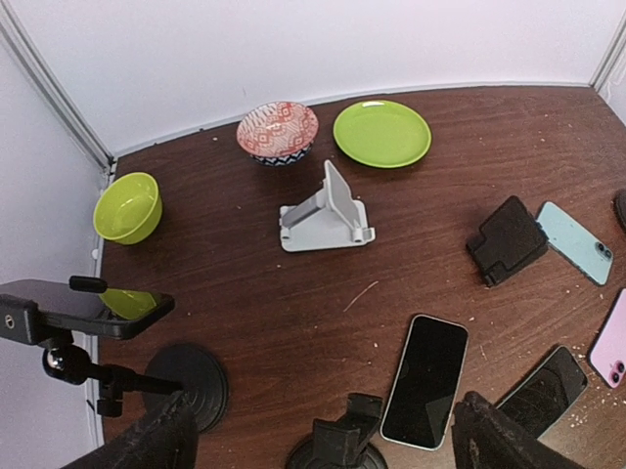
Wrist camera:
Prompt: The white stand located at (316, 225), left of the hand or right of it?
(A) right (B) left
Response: (B) left

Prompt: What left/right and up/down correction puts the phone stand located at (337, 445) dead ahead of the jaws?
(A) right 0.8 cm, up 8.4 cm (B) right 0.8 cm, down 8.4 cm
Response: (B) right 0.8 cm, down 8.4 cm

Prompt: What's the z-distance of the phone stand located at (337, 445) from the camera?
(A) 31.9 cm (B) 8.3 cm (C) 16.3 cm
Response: (C) 16.3 cm

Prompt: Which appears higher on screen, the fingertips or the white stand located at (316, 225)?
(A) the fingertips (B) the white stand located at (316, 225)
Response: (B) the white stand located at (316, 225)

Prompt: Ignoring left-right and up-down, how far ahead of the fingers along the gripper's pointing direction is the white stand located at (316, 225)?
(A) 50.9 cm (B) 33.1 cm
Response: (B) 33.1 cm

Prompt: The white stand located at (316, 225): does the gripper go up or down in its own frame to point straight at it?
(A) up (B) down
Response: (B) down

